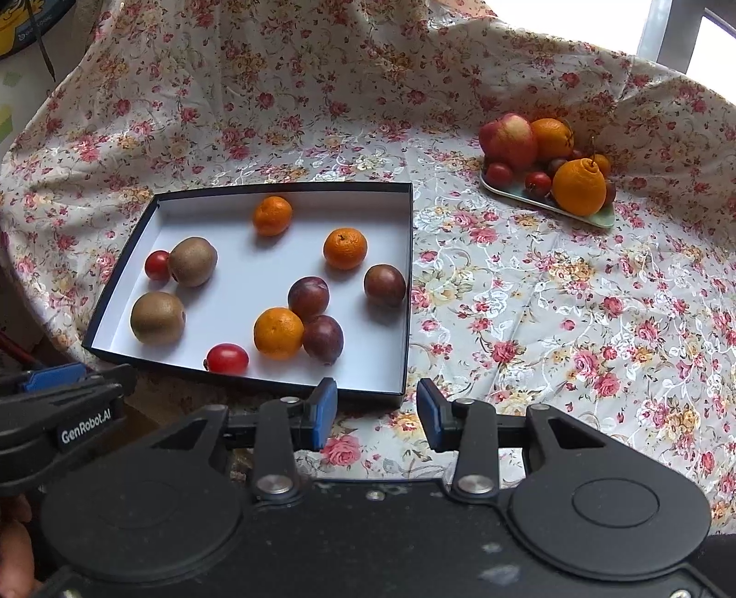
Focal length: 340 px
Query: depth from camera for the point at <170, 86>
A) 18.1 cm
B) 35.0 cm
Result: B
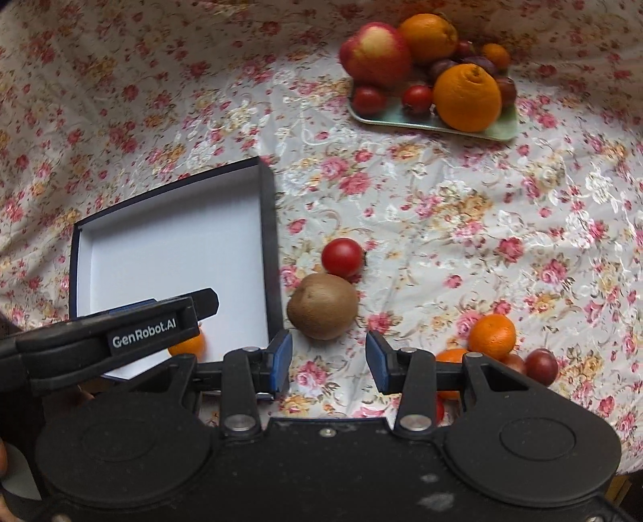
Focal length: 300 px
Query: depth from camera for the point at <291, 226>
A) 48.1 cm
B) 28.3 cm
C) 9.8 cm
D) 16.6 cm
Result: B
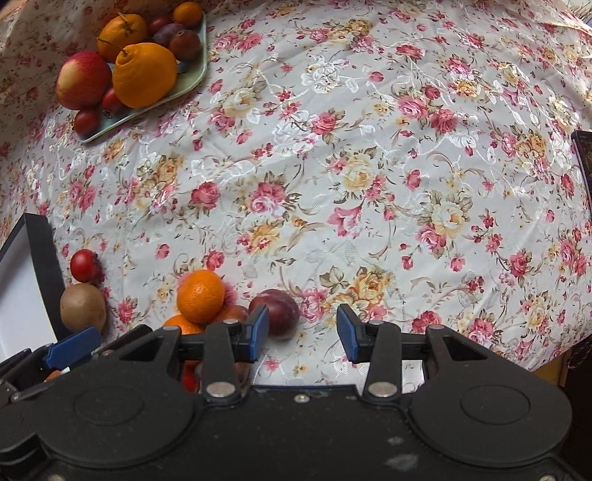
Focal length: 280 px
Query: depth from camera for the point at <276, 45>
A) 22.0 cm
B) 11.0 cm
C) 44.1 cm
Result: A
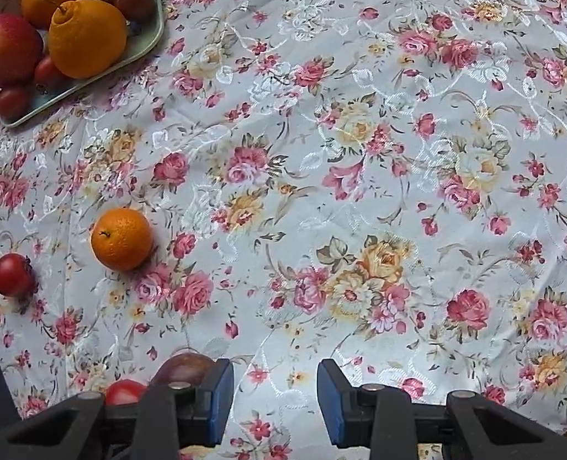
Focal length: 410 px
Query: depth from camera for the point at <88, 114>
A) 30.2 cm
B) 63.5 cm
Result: A
